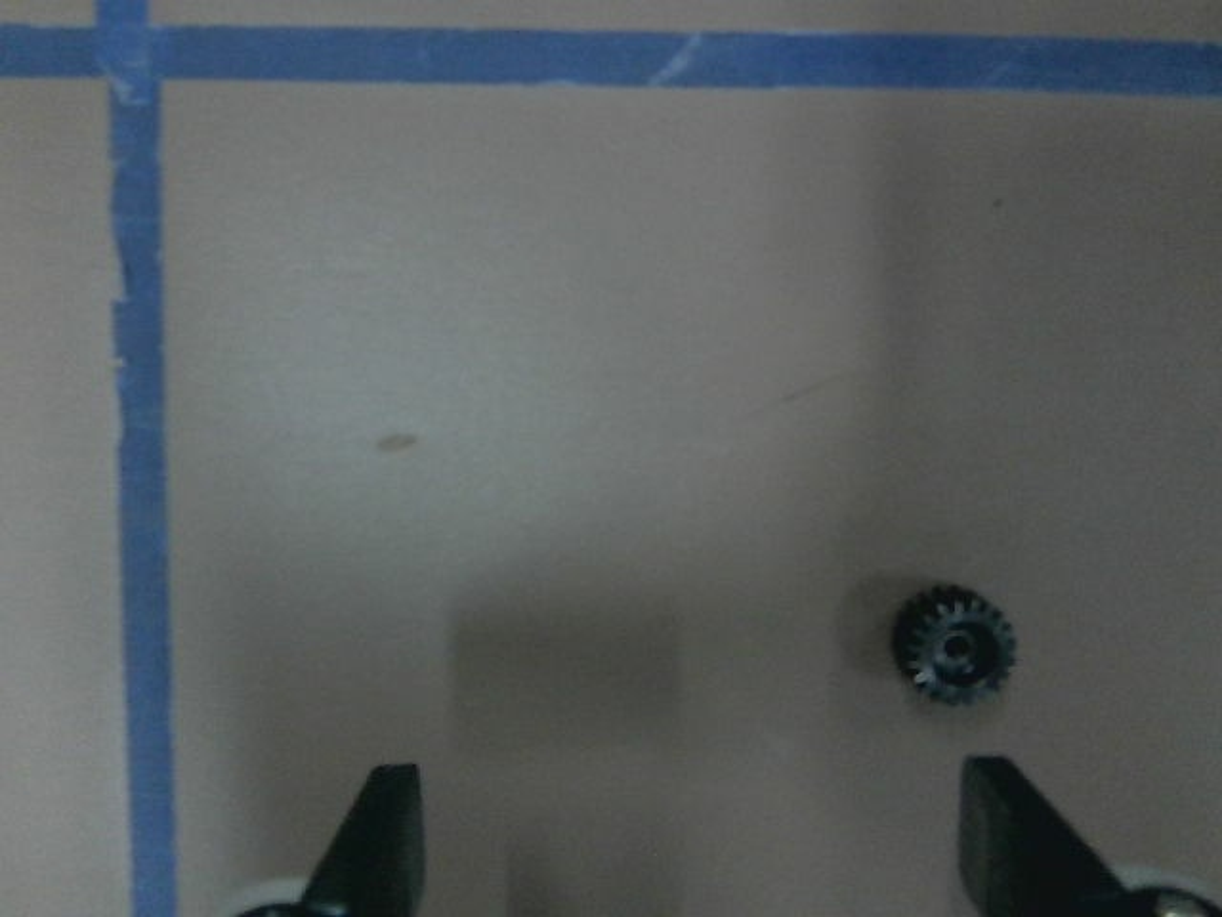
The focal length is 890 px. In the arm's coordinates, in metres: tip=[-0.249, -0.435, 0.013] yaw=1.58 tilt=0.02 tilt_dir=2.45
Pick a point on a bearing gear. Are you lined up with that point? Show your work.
Bearing gear: pixel (951, 639)
Where the gripper would land: (674, 723)
Offset right in the image ≈ 0.055 m
Offset up in the image ≈ 0.019 m
Image right, in the arm's axes = (cos(yaw), sin(yaw)) = (cos(1.58), sin(1.58)) = (-0.009, 1.000)
Image up, in the arm's axes = (-sin(yaw), cos(yaw)) = (-1.000, -0.009)
Move = offset right × image right + offset up × image up = 0.055 × (-0.009, 1.000) + 0.019 × (-1.000, -0.009) = (-0.019, 0.055) m
Goal = tip + move = (-0.249, -0.435) + (-0.019, 0.055) = (-0.268, -0.380) m
Distance to move = √((-0.019)² + 0.055²) = 0.058 m
Lined up (within 0.02 m)? 0.058 ≥ 0.02, so no
